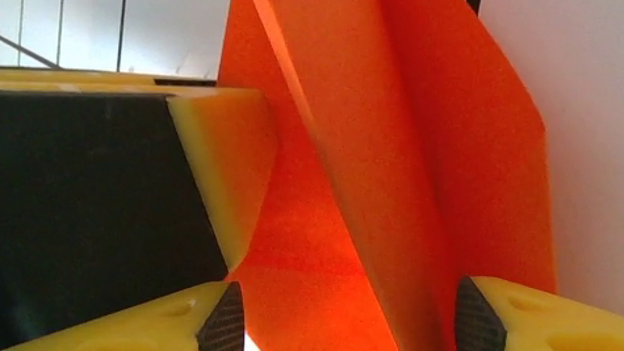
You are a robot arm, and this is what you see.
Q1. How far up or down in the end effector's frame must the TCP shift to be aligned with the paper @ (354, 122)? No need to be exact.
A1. Shift 3 cm up.

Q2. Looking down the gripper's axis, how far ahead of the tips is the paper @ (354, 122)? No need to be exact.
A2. Something like 2 cm.

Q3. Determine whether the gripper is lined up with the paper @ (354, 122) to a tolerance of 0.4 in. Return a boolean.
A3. False

